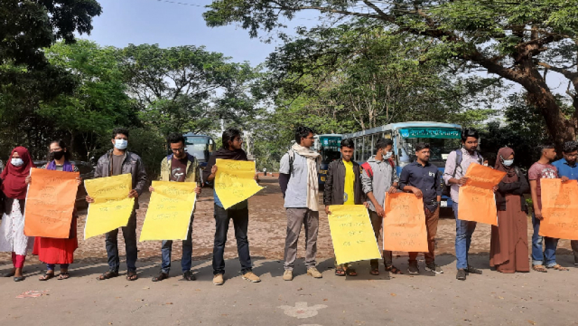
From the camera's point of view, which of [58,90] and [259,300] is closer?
[259,300]

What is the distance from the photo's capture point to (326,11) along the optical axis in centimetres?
1484

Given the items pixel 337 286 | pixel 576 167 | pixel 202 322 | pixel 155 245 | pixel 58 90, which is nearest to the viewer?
pixel 202 322

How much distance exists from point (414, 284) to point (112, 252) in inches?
144

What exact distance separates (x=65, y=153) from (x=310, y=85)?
14.5m

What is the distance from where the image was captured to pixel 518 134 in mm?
22359

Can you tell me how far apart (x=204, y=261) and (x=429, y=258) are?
3209 millimetres

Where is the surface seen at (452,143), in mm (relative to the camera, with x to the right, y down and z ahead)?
(4865, -582, 13156)

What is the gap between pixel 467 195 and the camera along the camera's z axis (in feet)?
18.4

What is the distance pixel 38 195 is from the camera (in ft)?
17.7

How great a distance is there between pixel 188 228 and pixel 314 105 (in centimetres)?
2297

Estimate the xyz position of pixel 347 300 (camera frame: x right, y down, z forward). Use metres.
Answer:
(0.61, 1.42, 4.58)

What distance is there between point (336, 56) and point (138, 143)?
34.6 feet

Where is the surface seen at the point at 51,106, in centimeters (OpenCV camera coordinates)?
(-1175, -277, 2194)

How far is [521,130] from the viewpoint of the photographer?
2186 centimetres

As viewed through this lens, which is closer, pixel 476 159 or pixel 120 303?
pixel 120 303

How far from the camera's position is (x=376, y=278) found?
546cm

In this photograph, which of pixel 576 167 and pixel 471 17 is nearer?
pixel 576 167

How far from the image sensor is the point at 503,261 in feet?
18.8

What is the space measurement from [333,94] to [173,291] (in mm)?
19166

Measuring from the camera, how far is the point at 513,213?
19.0 feet

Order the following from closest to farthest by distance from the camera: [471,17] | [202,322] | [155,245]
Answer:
[202,322] < [155,245] < [471,17]

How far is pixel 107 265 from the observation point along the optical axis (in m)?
6.20
